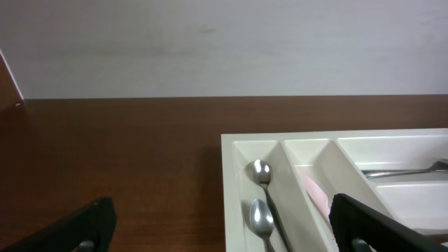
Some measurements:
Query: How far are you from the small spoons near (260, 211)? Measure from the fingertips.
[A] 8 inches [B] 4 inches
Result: [A]
